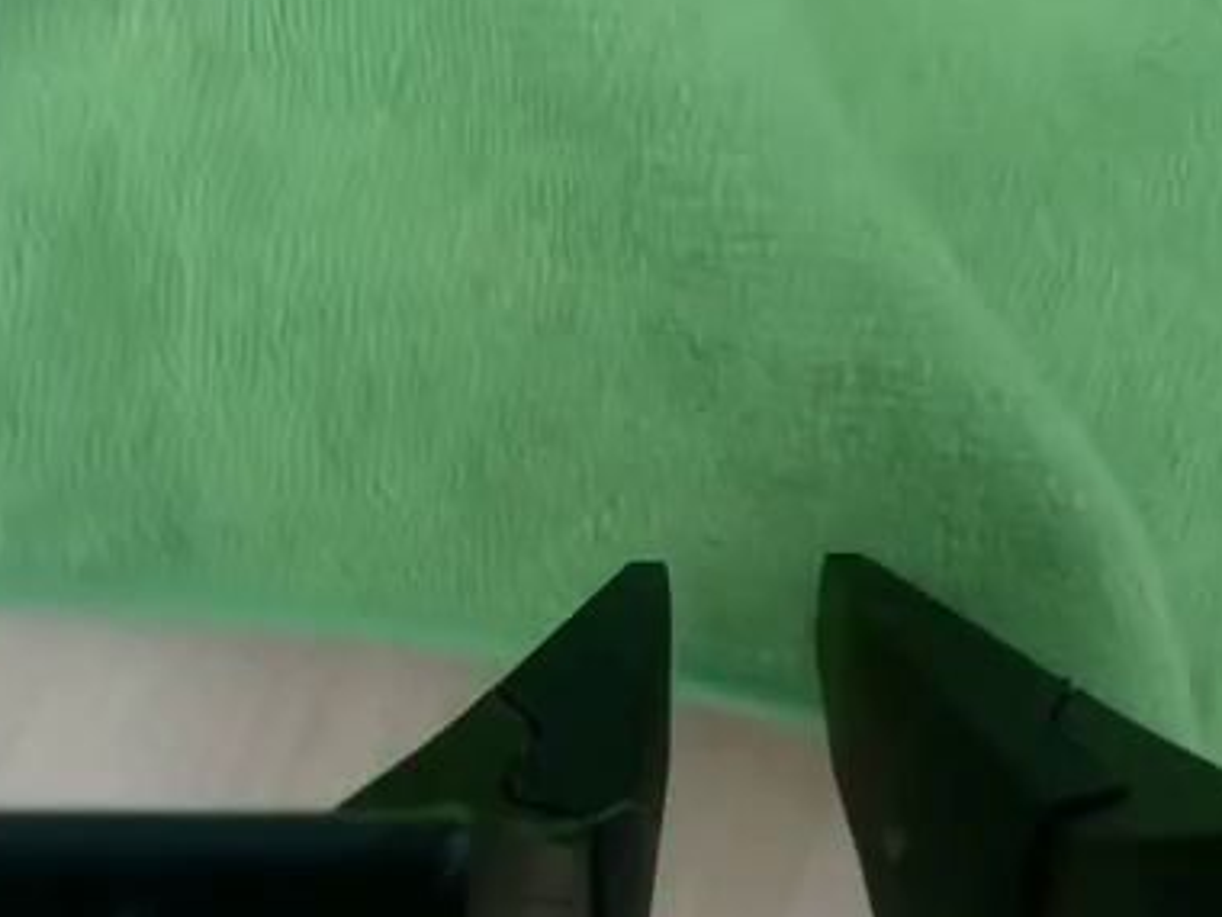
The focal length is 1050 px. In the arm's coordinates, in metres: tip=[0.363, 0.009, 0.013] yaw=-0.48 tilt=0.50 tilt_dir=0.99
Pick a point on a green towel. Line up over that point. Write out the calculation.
Green towel: at (490, 217)
Spot straight below the gripper: (716, 613)
Offset right in the picture ≈ -0.027 m
Offset up in the picture ≈ 0.045 m
Picture right, in the arm's axes = (cos(yaw), sin(yaw)) = (cos(-0.48), sin(-0.48)) = (0.887, -0.462)
Picture up, in the arm's axes = (-sin(yaw), cos(yaw)) = (0.462, 0.887)
Move = offset right × picture right + offset up × picture up = -0.027 × (0.887, -0.462) + 0.045 × (0.462, 0.887) = (-0.003, 0.052) m
New position = tip + move = (0.363, 0.009) + (-0.003, 0.052) = (0.360, 0.061) m
Distance to move = √((-0.003)² + 0.052²) = 0.052 m
Lined up already (within 0.02 m)? 0.052 ≥ 0.02, so no
